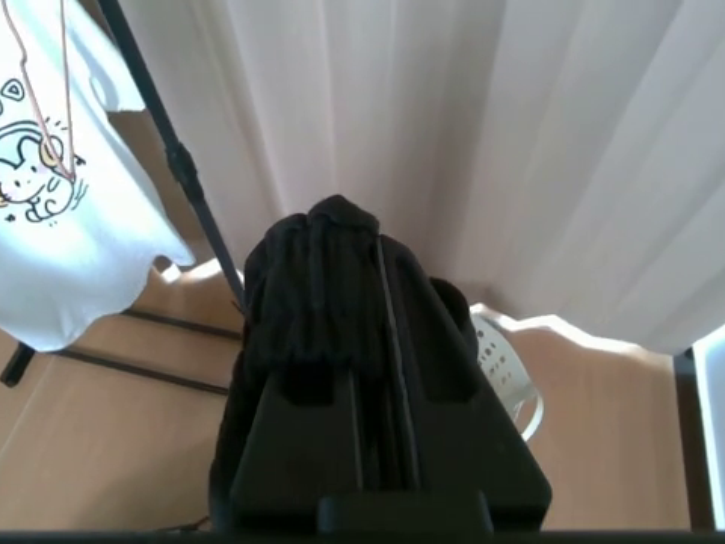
Length of the straight line joining the spot at (577, 64) and the spot at (648, 52)? Report lengths in cm.
Answer:
approximately 8.2 cm
Which of the spot at (669, 383) or the spot at (648, 52) is the shorter distance from the camera?
Answer:
the spot at (648, 52)
Is the spot at (573, 434) nearer to the camera than the spot at (681, 29), or the other way round?
Answer:
the spot at (681, 29)
Based on this photo, what's the distance between the spot at (573, 434) and the spot at (669, 383)? Report lengths in cm.
Answer:
approximately 31.3 cm
what depth is the spot at (213, 170) at
Report lengths in cm.
Answer:
approximately 107.0 cm
Guess how far the spot at (704, 176) is from the lens. Report lengths in cm.
Answer:
approximately 81.9 cm
